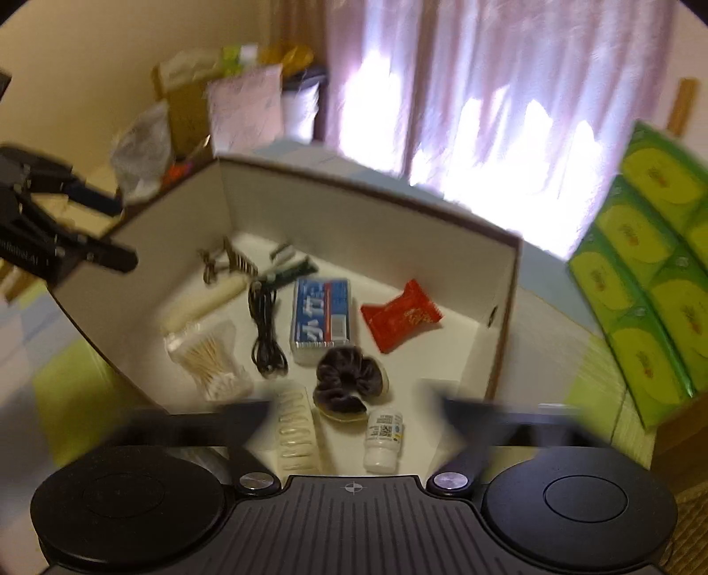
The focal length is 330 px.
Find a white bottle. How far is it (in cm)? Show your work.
Pixel: (384, 440)
Edges: (364, 439), (402, 443)
Apparent span = √((402 - 364)² + (443 - 439)²) = 38 px
True span ≈ 2.7 cm
Depth = focal length × true span / apparent span = 330 × 2.7 / 38 = 23.4 cm
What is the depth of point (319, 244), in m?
0.35
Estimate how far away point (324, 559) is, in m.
0.04
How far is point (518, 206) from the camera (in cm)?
112.9
